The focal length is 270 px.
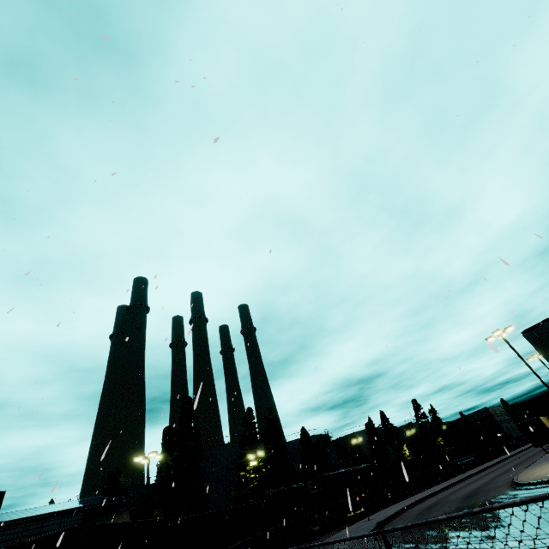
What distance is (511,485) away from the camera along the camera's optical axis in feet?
70.6

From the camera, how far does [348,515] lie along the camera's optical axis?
141 ft

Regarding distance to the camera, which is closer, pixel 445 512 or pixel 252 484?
pixel 445 512

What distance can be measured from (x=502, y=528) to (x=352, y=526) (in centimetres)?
2297

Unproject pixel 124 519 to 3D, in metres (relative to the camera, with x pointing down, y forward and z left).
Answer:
(22.85, 25.61, 13.97)

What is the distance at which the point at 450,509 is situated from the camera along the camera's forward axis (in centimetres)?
2078

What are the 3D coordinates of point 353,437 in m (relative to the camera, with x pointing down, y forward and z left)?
(35.81, 60.16, -17.39)

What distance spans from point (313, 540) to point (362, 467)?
13.9 m

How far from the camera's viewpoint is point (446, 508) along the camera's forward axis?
21.9m

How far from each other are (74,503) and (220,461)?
19.4 m

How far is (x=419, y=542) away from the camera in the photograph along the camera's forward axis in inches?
556

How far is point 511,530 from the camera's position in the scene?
10961 millimetres

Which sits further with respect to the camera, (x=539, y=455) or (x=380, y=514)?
(x=539, y=455)

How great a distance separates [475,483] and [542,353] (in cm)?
2193

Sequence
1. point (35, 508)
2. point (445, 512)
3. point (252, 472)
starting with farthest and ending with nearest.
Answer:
point (252, 472)
point (35, 508)
point (445, 512)

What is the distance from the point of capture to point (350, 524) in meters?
31.2

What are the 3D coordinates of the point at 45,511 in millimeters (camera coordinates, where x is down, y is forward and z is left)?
(20778, 24047, 20027)

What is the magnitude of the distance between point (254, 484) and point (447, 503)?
22334 millimetres

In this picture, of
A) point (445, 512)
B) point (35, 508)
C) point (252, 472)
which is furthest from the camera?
point (252, 472)

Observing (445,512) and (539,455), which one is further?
(539,455)

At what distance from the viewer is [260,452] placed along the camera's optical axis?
37.4 metres

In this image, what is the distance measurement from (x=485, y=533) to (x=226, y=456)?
128 ft

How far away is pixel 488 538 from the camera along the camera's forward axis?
1100 cm
